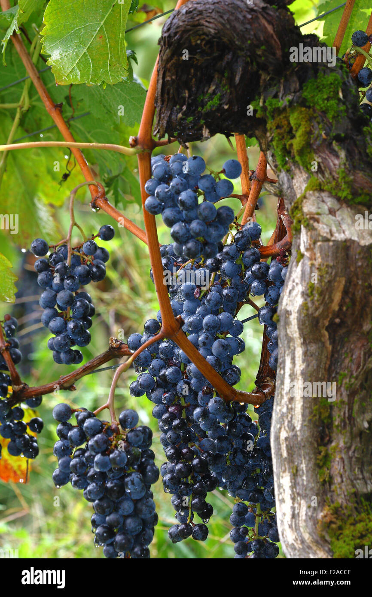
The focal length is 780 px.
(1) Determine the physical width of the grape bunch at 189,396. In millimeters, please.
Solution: around 98mm
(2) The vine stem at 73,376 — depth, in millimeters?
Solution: around 618mm
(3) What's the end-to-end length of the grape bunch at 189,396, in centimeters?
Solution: around 22.3cm
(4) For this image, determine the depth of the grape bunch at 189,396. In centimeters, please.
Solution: around 55.6cm
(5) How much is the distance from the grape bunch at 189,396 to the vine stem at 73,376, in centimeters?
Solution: around 11.1cm
